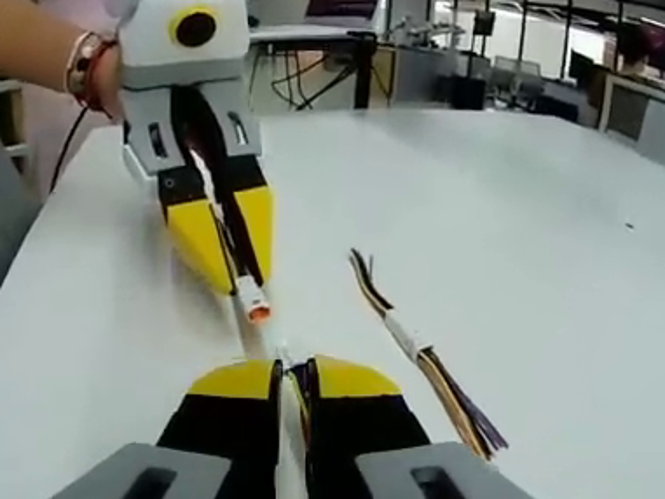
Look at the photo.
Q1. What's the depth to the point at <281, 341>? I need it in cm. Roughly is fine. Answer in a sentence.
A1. The range from the camera to the point at <281, 341> is 19 centimetres.

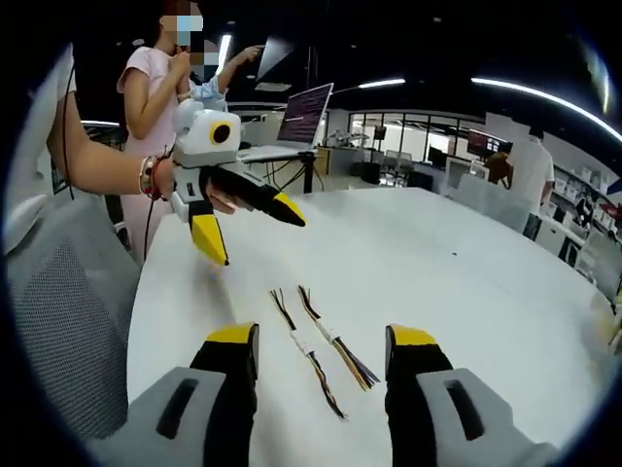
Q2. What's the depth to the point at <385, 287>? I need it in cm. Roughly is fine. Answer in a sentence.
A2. The range from the camera to the point at <385, 287> is 29 centimetres.

